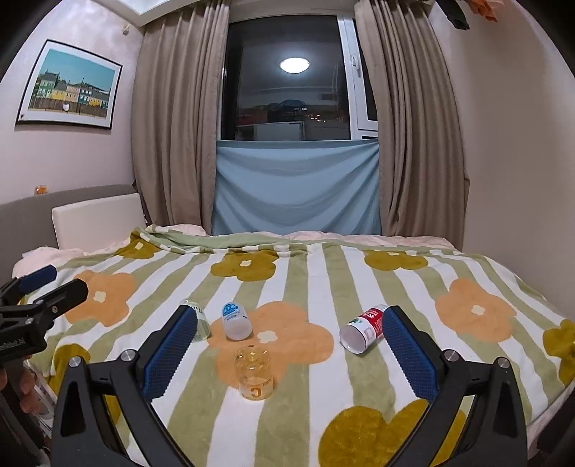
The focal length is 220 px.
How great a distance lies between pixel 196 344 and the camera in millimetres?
389

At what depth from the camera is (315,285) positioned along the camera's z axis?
2.077ft

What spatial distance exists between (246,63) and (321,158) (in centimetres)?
97.0

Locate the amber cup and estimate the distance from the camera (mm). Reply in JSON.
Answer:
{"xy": [254, 374], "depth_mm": 265}

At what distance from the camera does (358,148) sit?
121.6 centimetres

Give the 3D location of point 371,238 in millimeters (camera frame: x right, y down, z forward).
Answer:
(435, -30, 1099)

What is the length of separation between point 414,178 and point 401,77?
621 mm

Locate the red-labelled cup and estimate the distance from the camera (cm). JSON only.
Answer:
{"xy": [363, 329], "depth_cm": 36.1}

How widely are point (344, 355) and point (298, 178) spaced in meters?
1.103

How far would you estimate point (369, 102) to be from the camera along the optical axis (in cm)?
110.8

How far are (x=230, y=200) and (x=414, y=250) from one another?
3.457 feet

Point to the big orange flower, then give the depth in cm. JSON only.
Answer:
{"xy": [283, 334], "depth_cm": 43.6}

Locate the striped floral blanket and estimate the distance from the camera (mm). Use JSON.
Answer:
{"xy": [312, 283], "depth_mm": 643}

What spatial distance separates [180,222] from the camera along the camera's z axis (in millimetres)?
1199

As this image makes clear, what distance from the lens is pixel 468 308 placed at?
404 mm

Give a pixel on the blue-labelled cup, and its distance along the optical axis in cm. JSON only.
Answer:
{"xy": [235, 321], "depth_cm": 41.5}

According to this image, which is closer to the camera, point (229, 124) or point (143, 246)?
point (143, 246)

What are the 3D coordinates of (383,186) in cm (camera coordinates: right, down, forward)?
(53.1, -32.2, 112.6)

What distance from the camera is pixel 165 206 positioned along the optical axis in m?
1.239

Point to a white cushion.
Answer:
[96,219]

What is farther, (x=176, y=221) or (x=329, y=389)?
(x=176, y=221)

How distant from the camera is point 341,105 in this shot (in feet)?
3.956

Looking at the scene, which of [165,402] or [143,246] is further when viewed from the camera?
[143,246]
